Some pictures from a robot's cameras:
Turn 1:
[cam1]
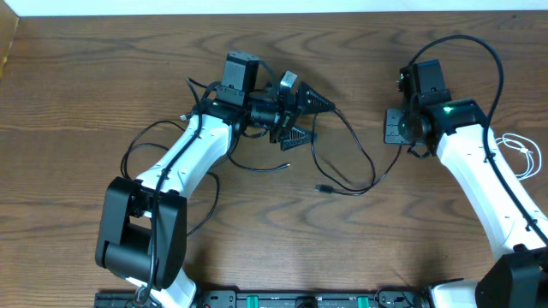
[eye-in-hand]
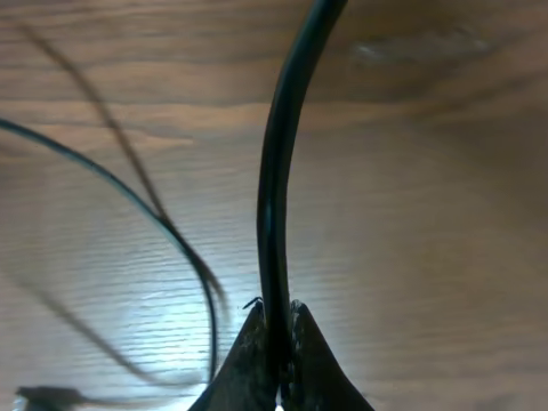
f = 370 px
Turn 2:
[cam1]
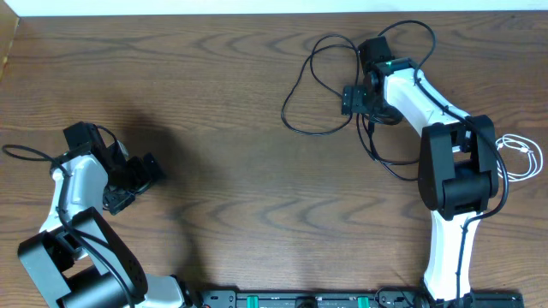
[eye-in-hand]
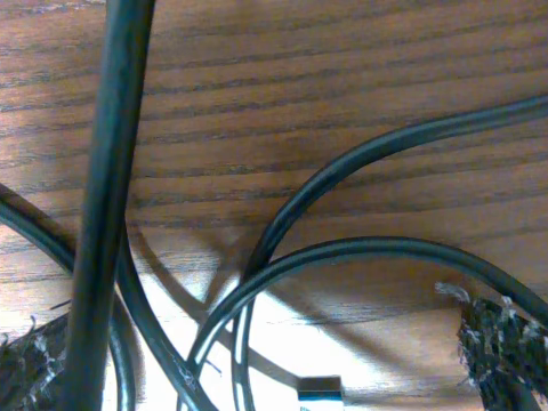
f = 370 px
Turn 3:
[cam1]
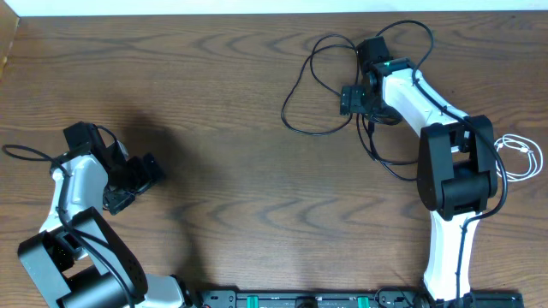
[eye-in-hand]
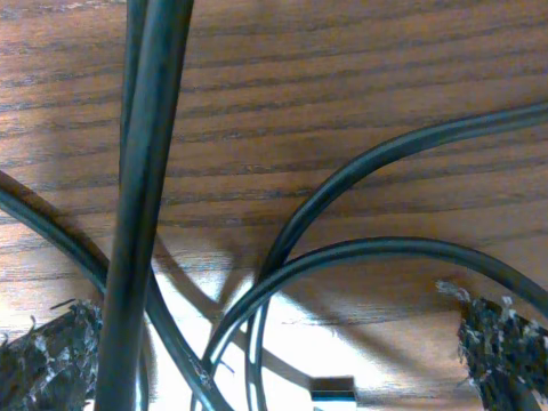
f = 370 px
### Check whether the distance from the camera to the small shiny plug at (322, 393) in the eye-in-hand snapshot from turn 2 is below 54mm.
nope

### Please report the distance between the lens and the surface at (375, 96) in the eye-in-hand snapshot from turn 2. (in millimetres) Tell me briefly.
It's about 83mm away.

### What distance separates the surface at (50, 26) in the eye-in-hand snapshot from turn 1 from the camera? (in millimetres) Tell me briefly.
That's 216mm.

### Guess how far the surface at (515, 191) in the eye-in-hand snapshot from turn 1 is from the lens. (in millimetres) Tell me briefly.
I'd estimate 228mm.

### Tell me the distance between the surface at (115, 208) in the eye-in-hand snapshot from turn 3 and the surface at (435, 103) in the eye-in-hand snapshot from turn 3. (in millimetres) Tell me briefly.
Roughly 79mm in a straight line.

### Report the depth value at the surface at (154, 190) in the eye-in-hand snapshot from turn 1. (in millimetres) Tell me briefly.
Depth: 224mm.

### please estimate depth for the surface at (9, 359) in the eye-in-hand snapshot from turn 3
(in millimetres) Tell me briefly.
It's about 70mm away.

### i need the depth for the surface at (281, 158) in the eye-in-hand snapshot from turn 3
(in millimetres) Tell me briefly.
It's about 86mm away.

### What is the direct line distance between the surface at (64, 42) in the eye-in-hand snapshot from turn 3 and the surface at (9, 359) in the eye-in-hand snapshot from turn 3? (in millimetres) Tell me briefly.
About 66mm apart.

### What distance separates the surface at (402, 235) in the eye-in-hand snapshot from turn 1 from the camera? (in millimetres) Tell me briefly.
The camera is 229mm from the surface at (402, 235) in the eye-in-hand snapshot from turn 1.

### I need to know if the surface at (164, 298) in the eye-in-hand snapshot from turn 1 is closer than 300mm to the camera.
yep

